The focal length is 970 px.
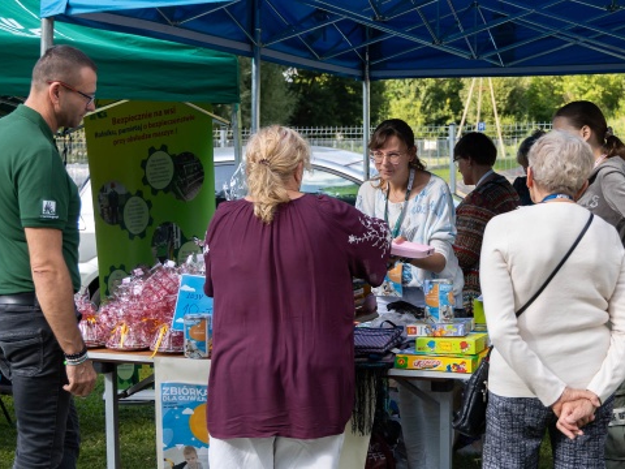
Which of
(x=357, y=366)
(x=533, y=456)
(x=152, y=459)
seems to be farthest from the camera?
(x=152, y=459)

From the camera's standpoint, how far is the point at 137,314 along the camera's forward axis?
377 centimetres

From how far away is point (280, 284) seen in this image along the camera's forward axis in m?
2.81

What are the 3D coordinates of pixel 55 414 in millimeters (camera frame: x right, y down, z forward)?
(-813, 571, 3085)

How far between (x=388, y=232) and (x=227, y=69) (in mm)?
3192

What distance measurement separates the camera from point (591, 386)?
103 inches

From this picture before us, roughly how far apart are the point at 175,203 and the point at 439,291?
9.57 feet

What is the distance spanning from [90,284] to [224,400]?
16.5 feet

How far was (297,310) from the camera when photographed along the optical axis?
111 inches

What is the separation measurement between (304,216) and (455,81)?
124 feet

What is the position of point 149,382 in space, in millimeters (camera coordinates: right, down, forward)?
(-707, 640, 4209)

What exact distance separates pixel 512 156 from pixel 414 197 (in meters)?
7.64

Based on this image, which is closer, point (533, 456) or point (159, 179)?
point (533, 456)

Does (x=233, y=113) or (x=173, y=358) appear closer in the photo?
(x=173, y=358)

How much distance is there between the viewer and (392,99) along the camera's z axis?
36741 millimetres

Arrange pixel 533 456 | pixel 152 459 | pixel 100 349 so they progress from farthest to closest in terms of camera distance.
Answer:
1. pixel 152 459
2. pixel 100 349
3. pixel 533 456

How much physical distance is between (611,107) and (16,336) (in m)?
31.0

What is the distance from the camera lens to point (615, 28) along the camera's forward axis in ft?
21.1

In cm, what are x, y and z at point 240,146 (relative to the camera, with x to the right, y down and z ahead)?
(-47, -57, 628)

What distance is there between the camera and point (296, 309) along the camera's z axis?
2.81 metres

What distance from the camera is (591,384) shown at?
2.61m

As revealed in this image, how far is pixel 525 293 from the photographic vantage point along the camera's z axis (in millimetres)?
2594

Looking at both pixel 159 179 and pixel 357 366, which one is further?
pixel 159 179
